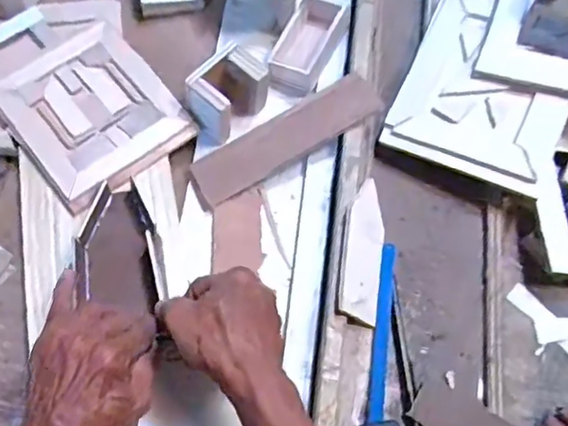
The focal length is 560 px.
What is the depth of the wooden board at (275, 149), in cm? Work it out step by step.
Opposite edges: (197, 189), (373, 87)
True size ≈ 19.9 cm
Size in the image = sqrt((373 - 197)^2 + (189 - 87)^2) = 203 px
Distance = focal length * true size / size in the image = 560 * 19.9 / 203 = 54.9 cm
